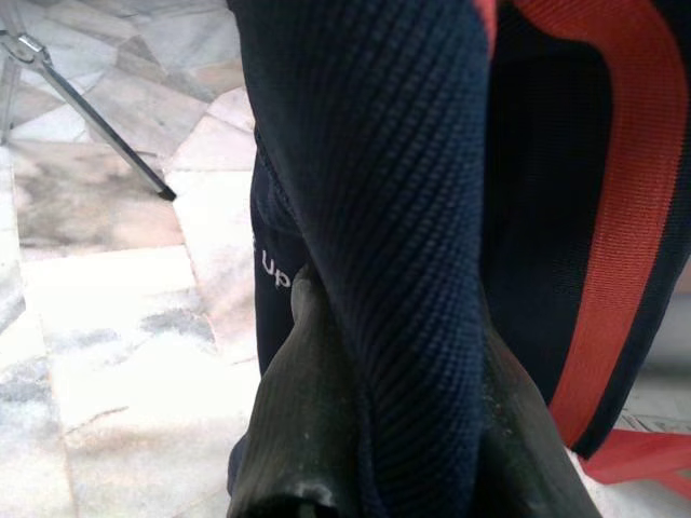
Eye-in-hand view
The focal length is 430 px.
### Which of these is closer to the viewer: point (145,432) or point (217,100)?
point (145,432)

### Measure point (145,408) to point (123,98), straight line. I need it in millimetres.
808mm

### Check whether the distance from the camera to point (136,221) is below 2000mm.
yes

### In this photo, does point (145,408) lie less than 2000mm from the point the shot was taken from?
yes

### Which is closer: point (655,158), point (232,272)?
point (655,158)

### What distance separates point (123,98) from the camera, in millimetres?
1110mm

